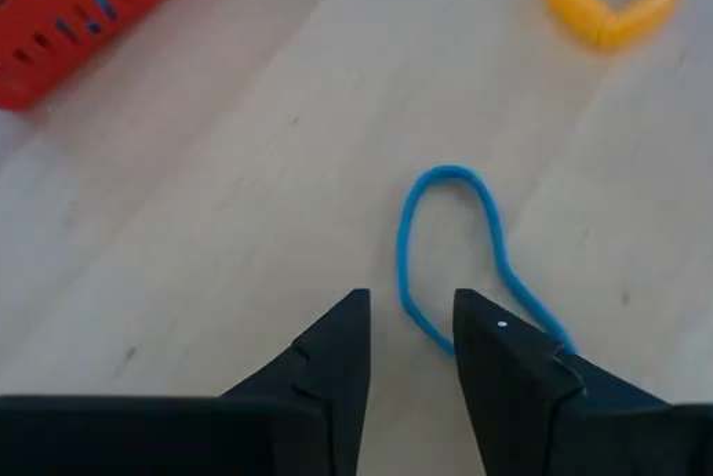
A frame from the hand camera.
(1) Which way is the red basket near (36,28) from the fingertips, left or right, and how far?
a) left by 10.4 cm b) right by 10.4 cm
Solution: a
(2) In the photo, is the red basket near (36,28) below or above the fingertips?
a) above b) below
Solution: a
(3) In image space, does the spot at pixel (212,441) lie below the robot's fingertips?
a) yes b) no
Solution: a
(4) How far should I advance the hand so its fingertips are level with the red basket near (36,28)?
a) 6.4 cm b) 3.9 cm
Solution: b
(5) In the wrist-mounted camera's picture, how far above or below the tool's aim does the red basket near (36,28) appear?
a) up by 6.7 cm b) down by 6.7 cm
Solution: a
